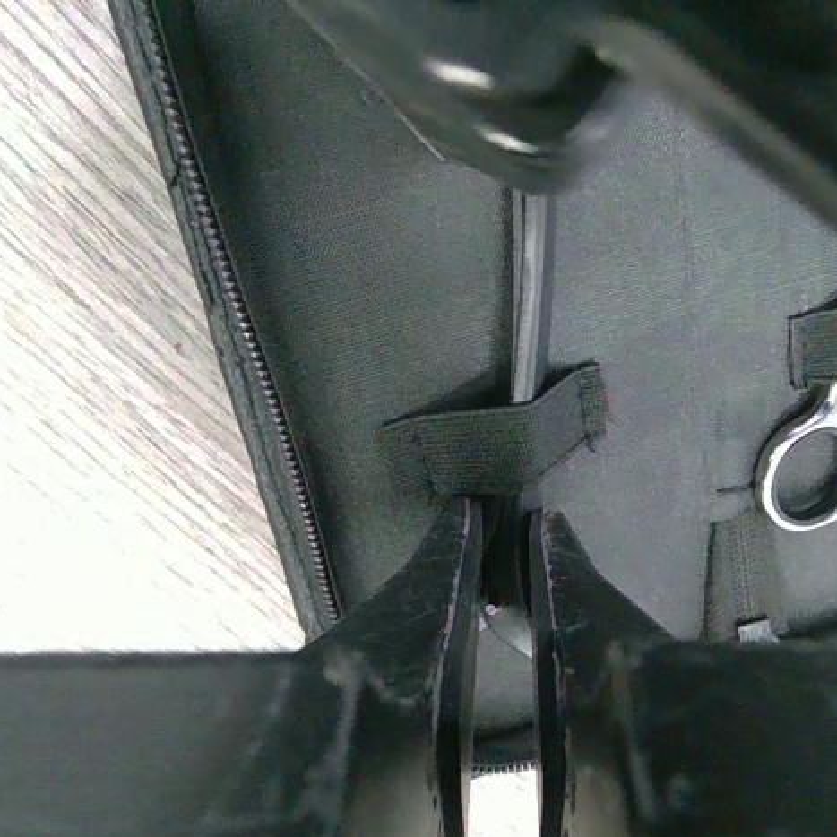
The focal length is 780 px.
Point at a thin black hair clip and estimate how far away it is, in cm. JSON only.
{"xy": [529, 303], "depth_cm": 13.7}
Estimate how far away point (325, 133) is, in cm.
12.1
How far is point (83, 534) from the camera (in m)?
0.135
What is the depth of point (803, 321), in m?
0.159
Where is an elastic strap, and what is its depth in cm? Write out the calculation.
Position in the image: (500, 440)
Edge pixels: (395, 475), (606, 412)
Size in pixels = √((606 − 395)² + (475 − 412)²) = 220 px
True size ≈ 4.3 cm
Depth = focal length × true size / size in pixels = 780 × 4.3 / 220 = 15.2 cm
